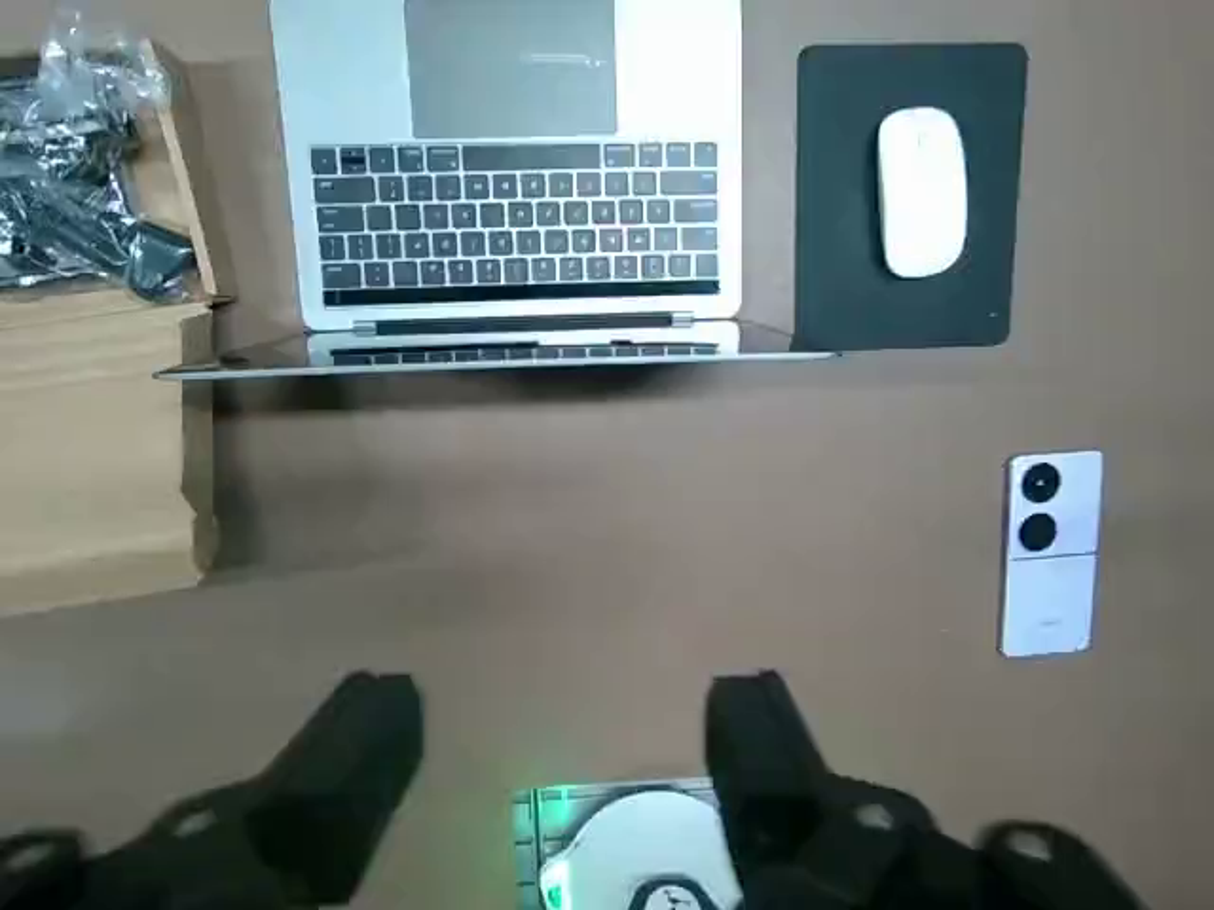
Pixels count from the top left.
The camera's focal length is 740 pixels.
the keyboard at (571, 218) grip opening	10.1 centimeters.
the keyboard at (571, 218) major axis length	27.3 centimeters.
